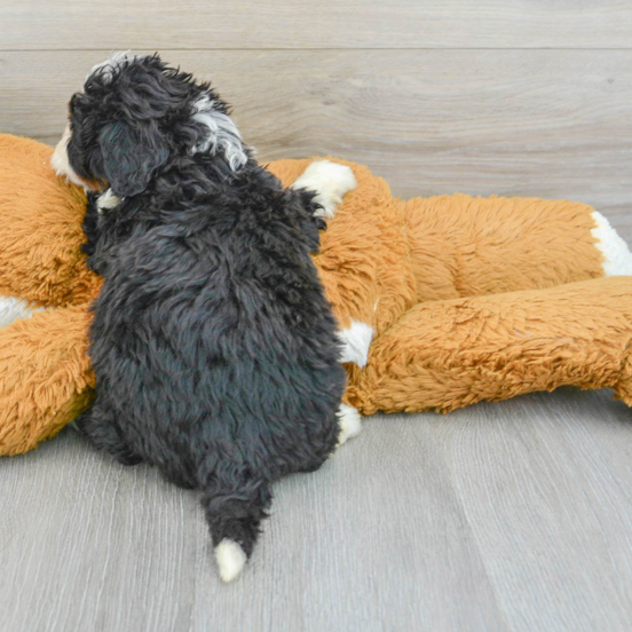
(1) What's the range from the camera to the surface at x=253, y=25? Reply in plain English.
Solution: 80.7 cm or so.
(2) How far away does the mini bernedoodle puppy @ x=203, y=297 sit from the point where this was shot? Reply in plain English.
Solution: Approximately 65.1 cm.
(3) How much distance lies between the surface at x=196, y=116 and the mini bernedoodle puppy @ x=203, y=297, point to point? Reply in plain English.
Solution: The distance is about 12.2 cm.
(4) What's the depth to the brown plush stuffed animal @ x=376, y=276? Reply in plain English.
Solution: It's about 72.7 cm away.
